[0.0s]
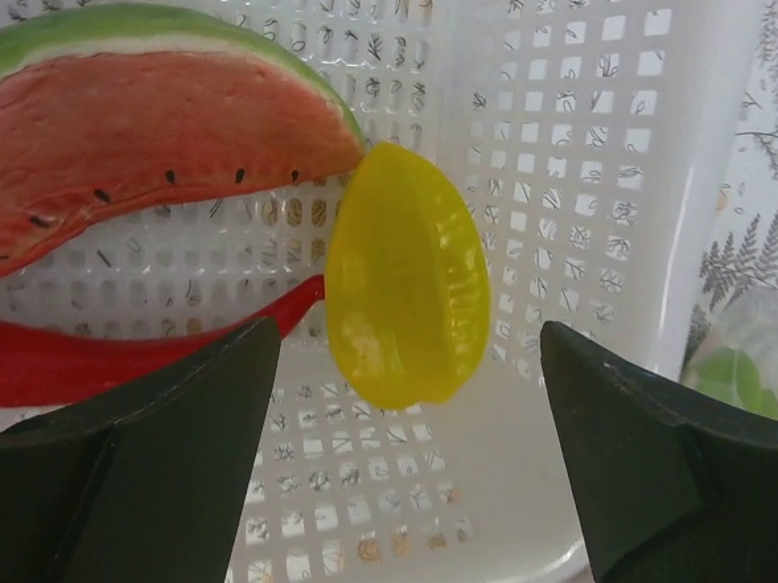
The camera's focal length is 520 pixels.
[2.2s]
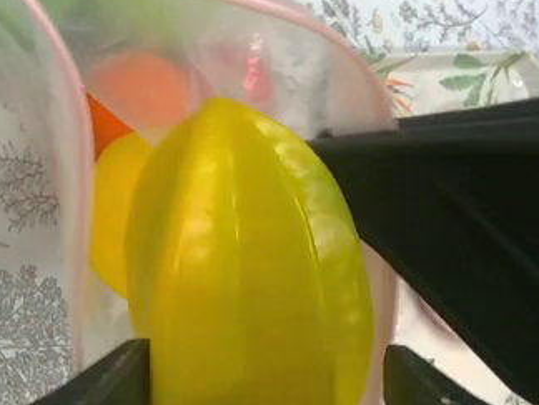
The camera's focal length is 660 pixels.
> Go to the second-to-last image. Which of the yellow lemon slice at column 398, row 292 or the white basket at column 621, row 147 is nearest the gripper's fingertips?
The yellow lemon slice.
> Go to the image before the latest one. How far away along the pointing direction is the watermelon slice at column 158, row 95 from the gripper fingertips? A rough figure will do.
5 cm.
